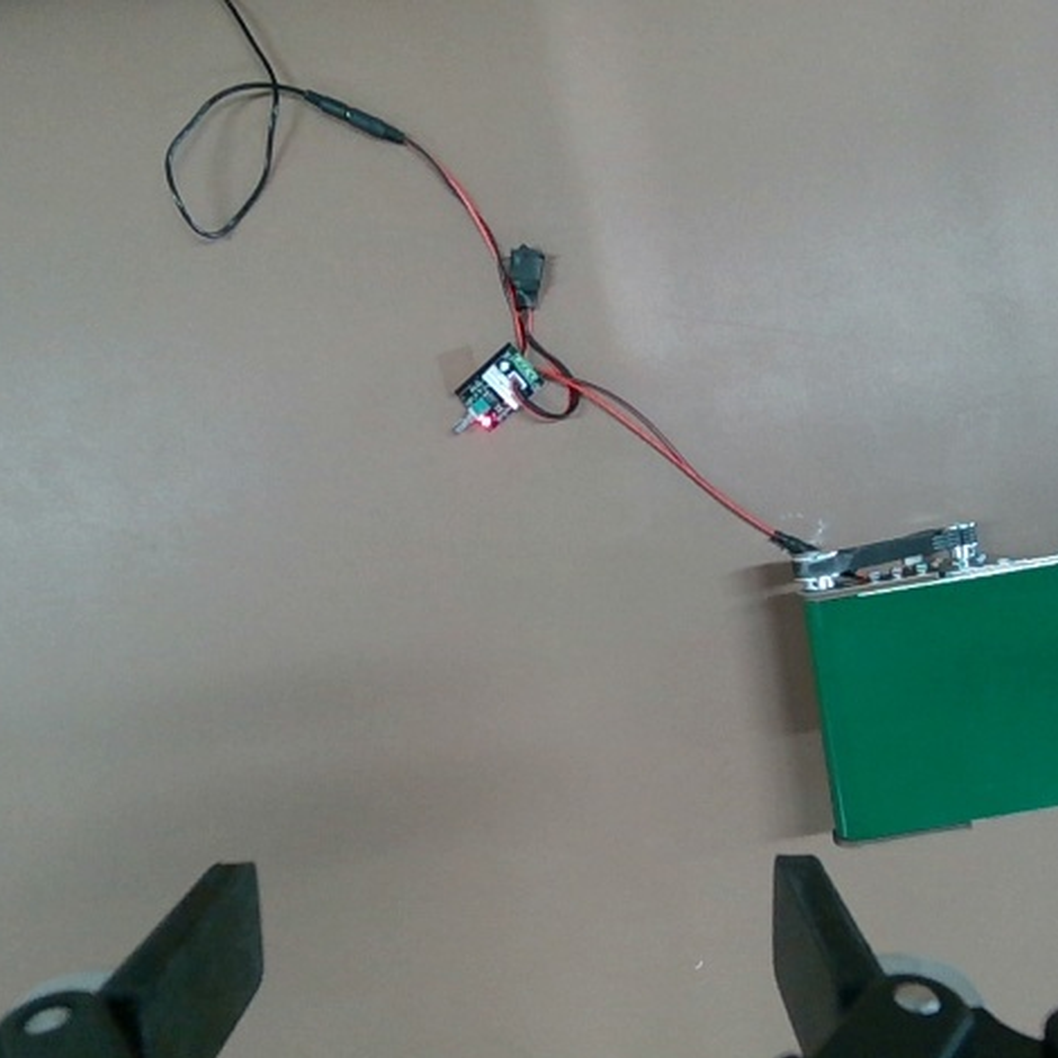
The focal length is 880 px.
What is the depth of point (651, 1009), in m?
0.60
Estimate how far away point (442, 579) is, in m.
0.58
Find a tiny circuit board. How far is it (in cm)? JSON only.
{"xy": [491, 395], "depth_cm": 56.3}
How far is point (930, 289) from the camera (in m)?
0.57
